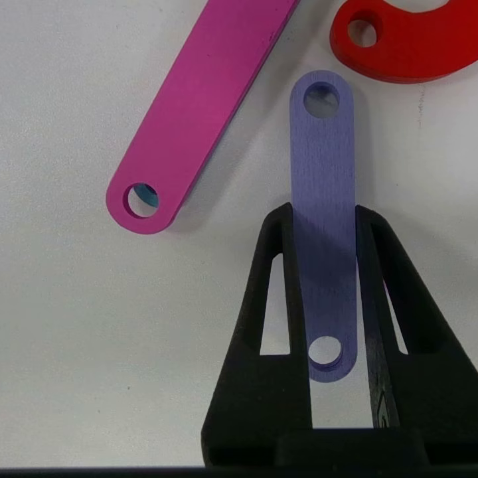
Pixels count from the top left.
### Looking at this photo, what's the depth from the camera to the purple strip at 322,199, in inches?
about 4.5in

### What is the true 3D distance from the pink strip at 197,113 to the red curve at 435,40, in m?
about 0.070m

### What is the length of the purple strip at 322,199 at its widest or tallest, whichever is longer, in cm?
about 8.7cm

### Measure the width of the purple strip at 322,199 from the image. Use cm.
about 1.7cm

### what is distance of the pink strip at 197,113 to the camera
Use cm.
about 11.5cm

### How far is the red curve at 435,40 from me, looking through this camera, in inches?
about 4.7in

